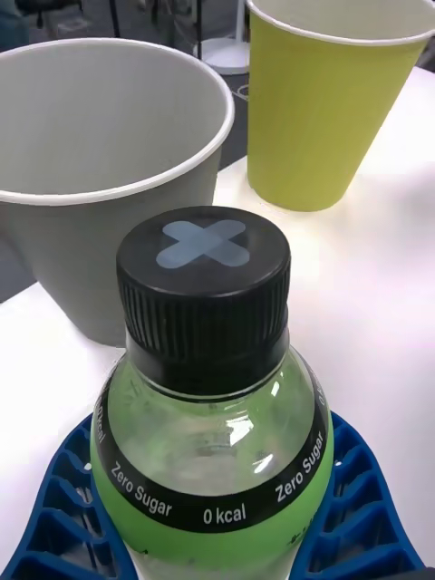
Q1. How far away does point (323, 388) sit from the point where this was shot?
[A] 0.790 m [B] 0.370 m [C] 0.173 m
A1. [B] 0.370 m

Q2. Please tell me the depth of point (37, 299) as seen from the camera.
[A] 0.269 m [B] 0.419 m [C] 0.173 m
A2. [B] 0.419 m

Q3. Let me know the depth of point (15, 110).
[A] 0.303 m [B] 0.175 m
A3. [A] 0.303 m

